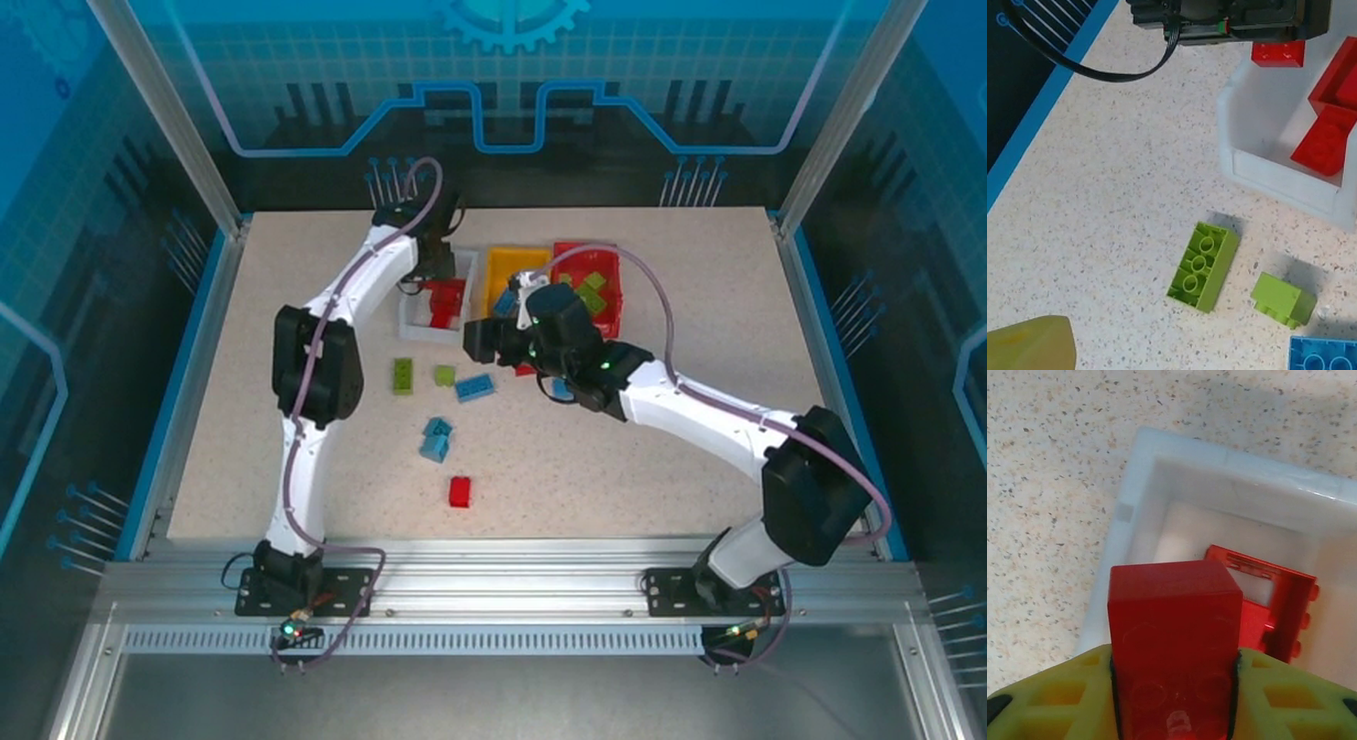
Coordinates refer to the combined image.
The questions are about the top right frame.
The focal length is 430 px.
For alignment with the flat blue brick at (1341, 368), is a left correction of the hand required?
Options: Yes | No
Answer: No
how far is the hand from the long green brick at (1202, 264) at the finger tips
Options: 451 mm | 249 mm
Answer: 249 mm
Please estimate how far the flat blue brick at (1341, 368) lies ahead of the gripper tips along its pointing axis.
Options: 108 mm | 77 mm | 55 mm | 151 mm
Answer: 108 mm
